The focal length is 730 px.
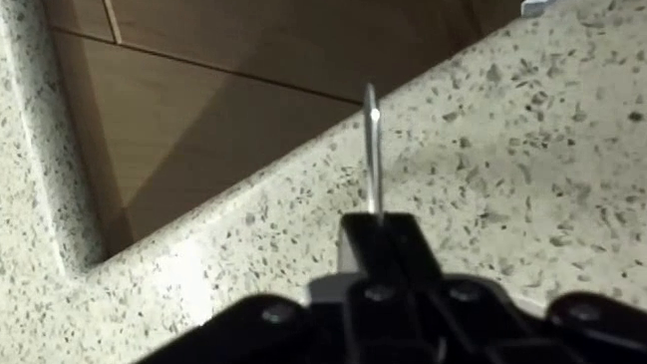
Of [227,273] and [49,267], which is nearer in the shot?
[227,273]

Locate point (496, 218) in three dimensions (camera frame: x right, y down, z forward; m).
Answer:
(0.061, 0.013, 0.265)

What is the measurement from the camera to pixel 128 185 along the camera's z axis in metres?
0.484

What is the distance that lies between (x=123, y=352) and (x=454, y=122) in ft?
0.679

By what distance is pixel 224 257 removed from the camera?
1.092 feet

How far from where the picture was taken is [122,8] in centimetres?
56.3

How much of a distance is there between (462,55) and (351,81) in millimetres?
583

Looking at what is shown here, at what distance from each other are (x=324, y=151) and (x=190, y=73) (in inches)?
12.80

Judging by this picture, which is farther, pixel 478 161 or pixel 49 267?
pixel 49 267

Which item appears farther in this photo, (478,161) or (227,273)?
(227,273)

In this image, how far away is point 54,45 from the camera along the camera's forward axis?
1.483 ft

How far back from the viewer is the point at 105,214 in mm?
434

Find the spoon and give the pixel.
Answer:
(373, 150)

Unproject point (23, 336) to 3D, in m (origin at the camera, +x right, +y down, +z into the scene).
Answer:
(-0.176, 0.091, 0.413)

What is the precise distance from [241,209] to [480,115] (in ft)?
0.378

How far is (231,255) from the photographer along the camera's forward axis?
1.084 feet

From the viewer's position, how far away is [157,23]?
593 millimetres

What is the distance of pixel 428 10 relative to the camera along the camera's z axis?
1239 mm
